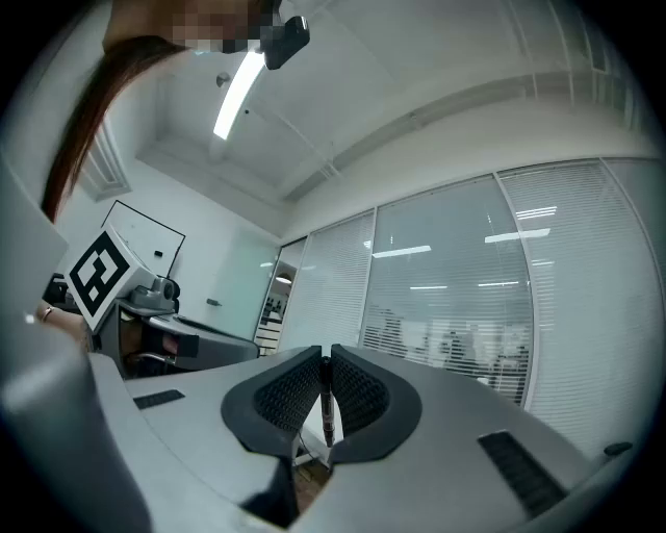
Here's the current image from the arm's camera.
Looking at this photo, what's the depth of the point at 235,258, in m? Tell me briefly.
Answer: Seen from the camera, the point at 235,258 lies at a depth of 2.175 m.
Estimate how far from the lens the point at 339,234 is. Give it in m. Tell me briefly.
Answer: Relative to the camera, the point at 339,234 sits at a depth of 1.729 m.
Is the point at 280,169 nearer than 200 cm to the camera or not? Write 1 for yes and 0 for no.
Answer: 0
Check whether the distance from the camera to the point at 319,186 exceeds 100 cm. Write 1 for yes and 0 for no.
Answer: 1
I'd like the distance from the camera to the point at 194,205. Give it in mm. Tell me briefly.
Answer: In this image, the depth of the point at 194,205 is roughly 1829 mm.
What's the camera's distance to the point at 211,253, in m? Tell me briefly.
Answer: From the lens, the point at 211,253 is about 1.950 m away.
